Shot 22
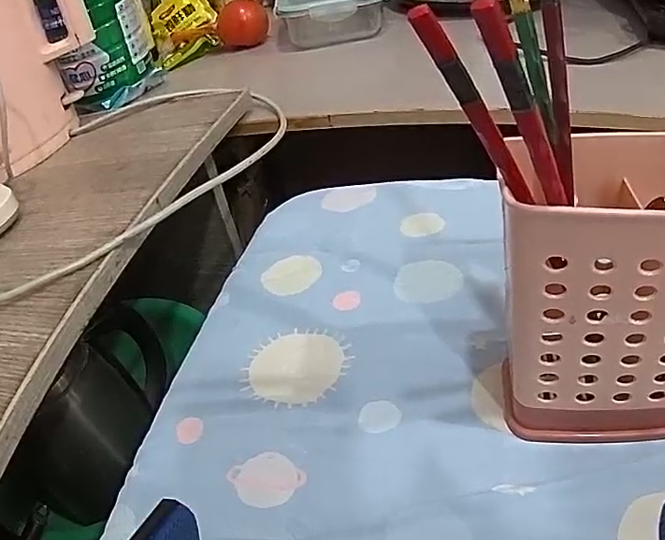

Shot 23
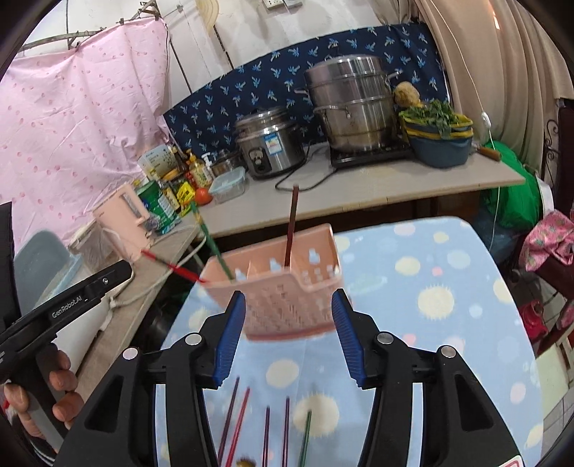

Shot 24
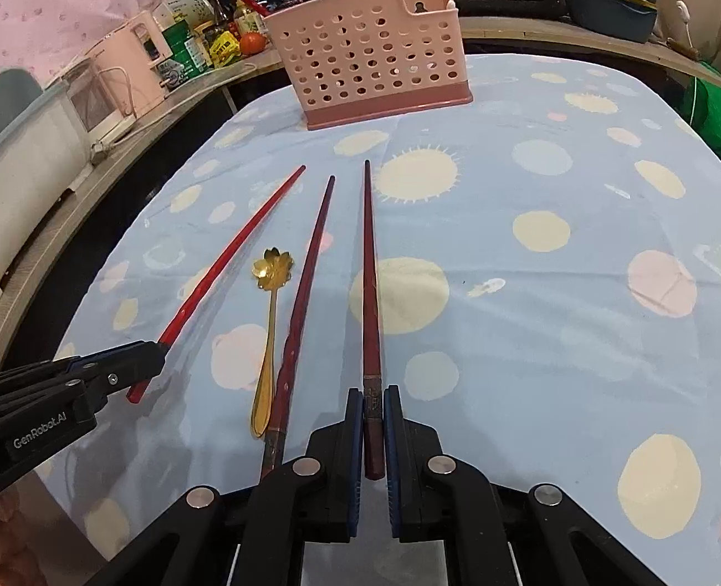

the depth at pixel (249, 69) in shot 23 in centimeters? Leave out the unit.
79.1
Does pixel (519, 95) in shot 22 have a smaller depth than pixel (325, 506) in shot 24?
no
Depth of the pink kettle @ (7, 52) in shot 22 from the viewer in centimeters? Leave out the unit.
49.5
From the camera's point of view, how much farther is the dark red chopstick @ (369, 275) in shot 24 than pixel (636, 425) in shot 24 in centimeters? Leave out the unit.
7.3
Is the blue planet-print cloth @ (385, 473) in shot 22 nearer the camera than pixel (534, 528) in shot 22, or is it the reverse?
pixel (534, 528) in shot 22
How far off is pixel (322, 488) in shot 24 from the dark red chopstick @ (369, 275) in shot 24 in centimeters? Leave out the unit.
11.9
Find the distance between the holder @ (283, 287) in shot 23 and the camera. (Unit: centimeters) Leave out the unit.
26.2
